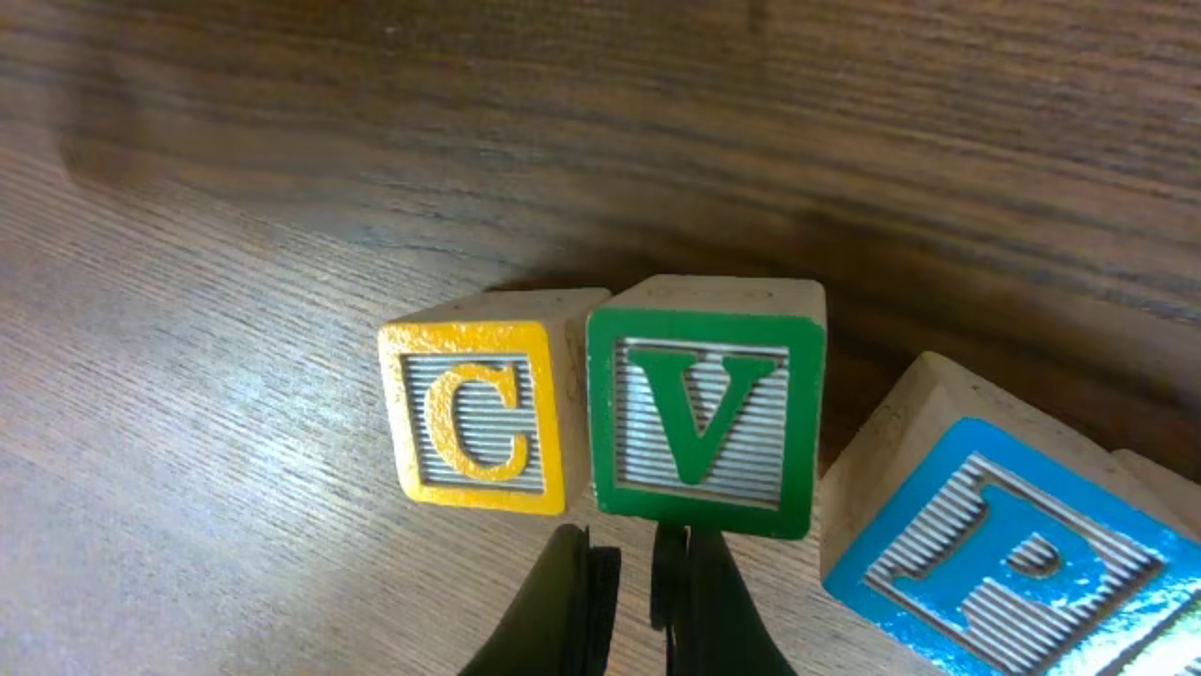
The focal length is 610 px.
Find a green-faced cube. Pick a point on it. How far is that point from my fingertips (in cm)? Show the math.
Where the fingertips would meet: pixel (594, 559), depth ≈ 9.5 cm
Green-faced cube: pixel (706, 344), depth ≈ 7.4 cm
Ahead = object depth - fingertip depth = 7.4 - 9.5 = -2.1 cm
Right of the fingertips ≈ 1.4 cm
Down from the fingertips ≈ -3.4 cm
Distance = √(ahead² + right² + down²) = √((-2.1)² + 1.4² + (-3.4)²) = 4.2 cm
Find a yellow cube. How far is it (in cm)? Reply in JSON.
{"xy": [481, 357], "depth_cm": 8.7}
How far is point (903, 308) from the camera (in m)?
0.096
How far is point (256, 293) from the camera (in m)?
0.142
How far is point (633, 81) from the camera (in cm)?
10.3
